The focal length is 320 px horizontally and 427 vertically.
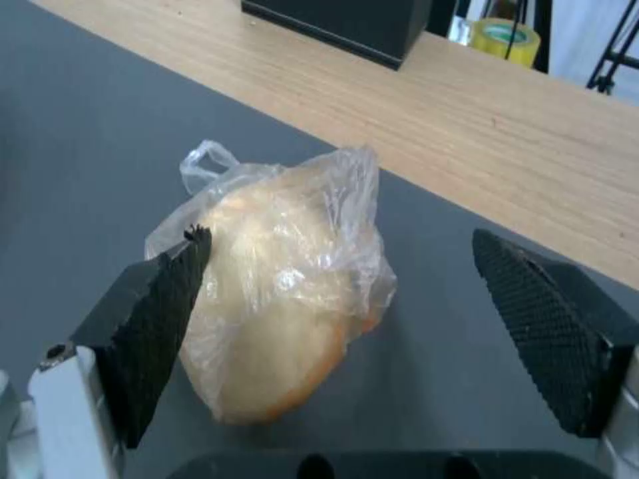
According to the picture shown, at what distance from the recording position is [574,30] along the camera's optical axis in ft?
6.288

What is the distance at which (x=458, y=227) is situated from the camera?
8.11 inches

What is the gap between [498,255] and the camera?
10.9cm

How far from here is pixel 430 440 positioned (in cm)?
13.4

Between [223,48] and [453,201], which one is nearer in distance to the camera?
[453,201]

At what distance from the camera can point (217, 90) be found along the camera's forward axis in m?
0.270

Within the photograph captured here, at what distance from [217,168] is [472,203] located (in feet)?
0.573

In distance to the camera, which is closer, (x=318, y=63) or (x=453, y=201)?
(x=453, y=201)

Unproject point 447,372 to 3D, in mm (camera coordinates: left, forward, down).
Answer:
(-60, 152, 48)

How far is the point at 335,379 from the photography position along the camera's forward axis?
14.5 centimetres

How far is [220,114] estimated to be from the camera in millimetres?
252

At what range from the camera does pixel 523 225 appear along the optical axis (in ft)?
0.707

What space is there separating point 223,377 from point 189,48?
28.3cm

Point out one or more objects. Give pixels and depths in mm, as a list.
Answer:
- bagged bun [286, 285]: 111 mm

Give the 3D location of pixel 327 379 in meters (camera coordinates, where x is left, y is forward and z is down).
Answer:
(-0.003, 0.144, 0.048)

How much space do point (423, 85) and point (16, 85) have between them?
1.131ft

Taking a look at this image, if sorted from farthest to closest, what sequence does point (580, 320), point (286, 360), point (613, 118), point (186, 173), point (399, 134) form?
1. point (613, 118)
2. point (399, 134)
3. point (186, 173)
4. point (286, 360)
5. point (580, 320)

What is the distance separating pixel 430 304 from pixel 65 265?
0.191m
